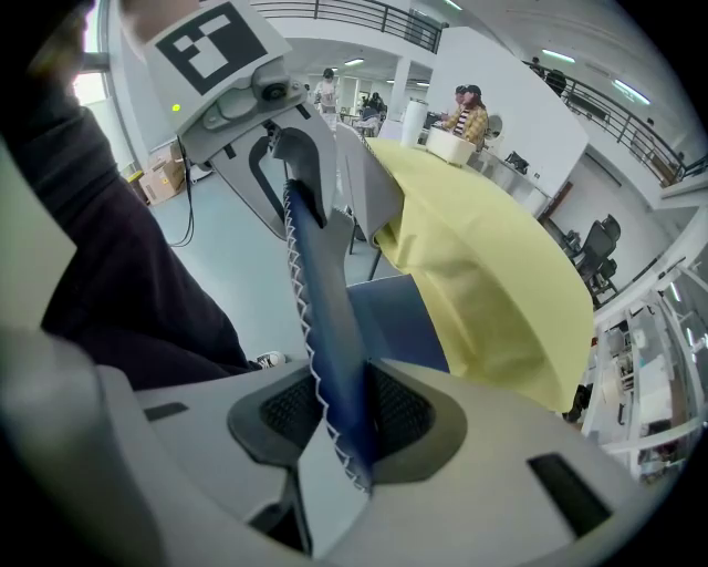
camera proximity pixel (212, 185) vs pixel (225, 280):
pixel (225, 280)
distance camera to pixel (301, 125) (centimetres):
11.0
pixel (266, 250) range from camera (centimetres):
122.4
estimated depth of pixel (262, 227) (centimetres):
136.9
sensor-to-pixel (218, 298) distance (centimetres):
96.8
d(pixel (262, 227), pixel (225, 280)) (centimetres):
58.4
